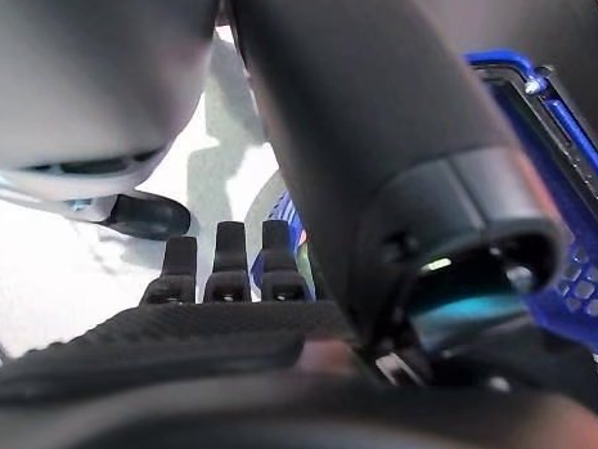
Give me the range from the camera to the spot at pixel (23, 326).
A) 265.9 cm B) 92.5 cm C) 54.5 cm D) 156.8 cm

C) 54.5 cm

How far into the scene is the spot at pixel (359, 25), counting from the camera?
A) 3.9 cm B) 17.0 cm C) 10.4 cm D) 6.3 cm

D) 6.3 cm

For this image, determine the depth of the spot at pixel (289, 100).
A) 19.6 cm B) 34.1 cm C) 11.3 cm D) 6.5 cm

D) 6.5 cm

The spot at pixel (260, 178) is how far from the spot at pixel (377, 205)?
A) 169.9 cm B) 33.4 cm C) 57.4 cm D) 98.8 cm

C) 57.4 cm

